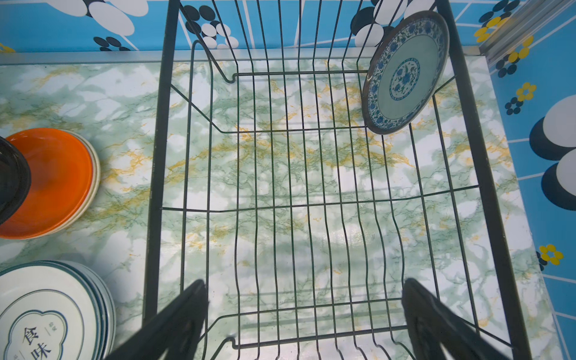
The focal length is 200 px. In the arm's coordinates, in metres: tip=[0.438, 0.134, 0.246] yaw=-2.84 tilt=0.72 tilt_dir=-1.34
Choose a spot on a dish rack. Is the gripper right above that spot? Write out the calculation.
Dish rack: at (307, 221)
Going straight down, the gripper lands at: (290, 250)
Gap right in the picture ≈ 0.026 m
Gap up in the picture ≈ 0.040 m
Picture right, in the arm's axes = (cos(yaw), sin(yaw)) = (cos(-2.84), sin(-2.84)) = (-0.955, -0.297)
Picture up, in the arm's axes = (-sin(yaw), cos(yaw)) = (0.297, -0.955)
Move = gap right × picture right + gap up × picture up = 0.026 × (-0.955, -0.297) + 0.040 × (0.297, -0.955) = (-0.013, -0.046) m
Target = tip + move = (0.438, 0.134) + (-0.013, -0.046) = (0.425, 0.088) m
Length of the move = √((-0.013)² + (-0.046)²) = 0.048 m
Lined up (within 0.02 m)? 0.048 ≥ 0.02, so no
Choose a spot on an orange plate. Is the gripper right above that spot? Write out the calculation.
Orange plate: at (69, 158)
Going straight down, the gripper lands at: (290, 250)
Gap right in the picture ≈ -0.347 m
Gap up in the picture ≈ 0.124 m
Picture right, in the arm's axes = (cos(yaw), sin(yaw)) = (cos(-2.84), sin(-2.84)) = (-0.955, -0.297)
Picture up, in the arm's axes = (-sin(yaw), cos(yaw)) = (0.297, -0.955)
Move = gap right × picture right + gap up × picture up = -0.347 × (-0.955, -0.297) + 0.124 × (0.297, -0.955) = (0.368, -0.015) m
Target = tip + move = (0.438, 0.134) + (0.368, -0.015) = (0.806, 0.119) m
Length of the move = √(0.368² + (-0.015)²) = 0.368 m
Lined up (within 0.02 m)? 0.368 ≥ 0.02, so no
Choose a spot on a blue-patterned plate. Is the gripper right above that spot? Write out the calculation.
Blue-patterned plate: at (409, 59)
Going straight down, the gripper lands at: (290, 250)
Gap right in the picture ≈ 0.161 m
Gap up in the picture ≈ 0.252 m
Picture right, in the arm's axes = (cos(yaw), sin(yaw)) = (cos(-2.84), sin(-2.84)) = (-0.955, -0.297)
Picture up, in the arm's axes = (-sin(yaw), cos(yaw)) = (0.297, -0.955)
Move = gap right × picture right + gap up × picture up = 0.161 × (-0.955, -0.297) + 0.252 × (0.297, -0.955) = (-0.079, -0.288) m
Target = tip + move = (0.438, 0.134) + (-0.079, -0.288) = (0.359, -0.154) m
Length of the move = √((-0.079)² + (-0.288)²) = 0.299 m
Lined up (within 0.02 m)? 0.299 ≥ 0.02, so no
